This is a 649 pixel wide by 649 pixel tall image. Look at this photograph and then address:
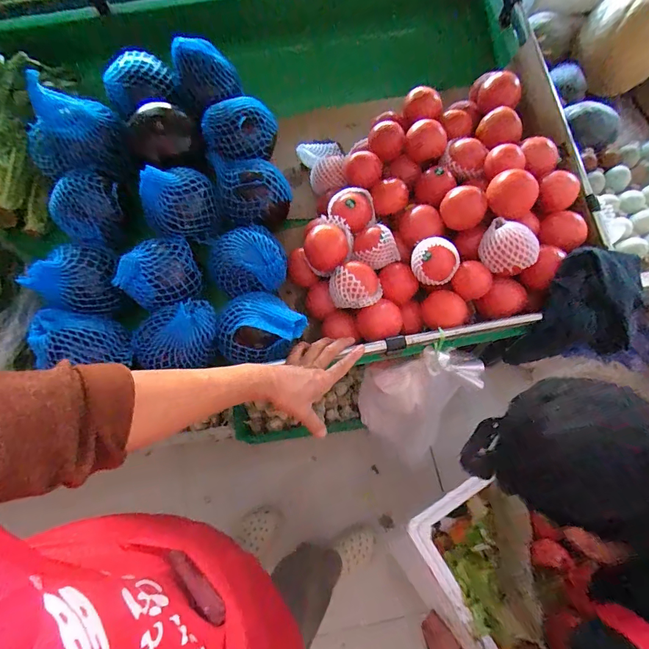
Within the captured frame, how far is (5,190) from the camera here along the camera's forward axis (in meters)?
0.667

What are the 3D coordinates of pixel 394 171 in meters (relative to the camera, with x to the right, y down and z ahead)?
(0.125, -0.271, 0.683)

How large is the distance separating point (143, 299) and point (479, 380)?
1.874ft

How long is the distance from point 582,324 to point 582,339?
1.57 inches

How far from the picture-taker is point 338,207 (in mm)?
629

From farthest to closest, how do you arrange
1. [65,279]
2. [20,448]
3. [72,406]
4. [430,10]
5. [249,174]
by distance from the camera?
[430,10], [249,174], [65,279], [72,406], [20,448]

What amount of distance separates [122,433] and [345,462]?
41.26 inches

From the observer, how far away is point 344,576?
3.537ft

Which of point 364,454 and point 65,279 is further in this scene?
point 364,454

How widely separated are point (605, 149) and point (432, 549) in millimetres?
833

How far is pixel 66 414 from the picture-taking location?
0.288m

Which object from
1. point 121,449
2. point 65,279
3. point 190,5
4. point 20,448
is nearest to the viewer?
point 20,448

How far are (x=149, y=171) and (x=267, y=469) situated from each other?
3.262 feet

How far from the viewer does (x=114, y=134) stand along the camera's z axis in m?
0.648

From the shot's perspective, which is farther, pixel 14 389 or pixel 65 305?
pixel 65 305

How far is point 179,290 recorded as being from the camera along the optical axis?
609 millimetres

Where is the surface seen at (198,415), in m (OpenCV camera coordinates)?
(-0.132, 0.095, 0.404)

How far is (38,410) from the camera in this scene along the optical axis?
0.271 m

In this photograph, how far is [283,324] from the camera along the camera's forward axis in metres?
0.557

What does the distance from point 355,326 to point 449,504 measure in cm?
40.8

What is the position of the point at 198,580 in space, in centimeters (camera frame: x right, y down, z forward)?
(-11.9, 24.2, 36.5)

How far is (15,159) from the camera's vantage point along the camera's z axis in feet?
2.180
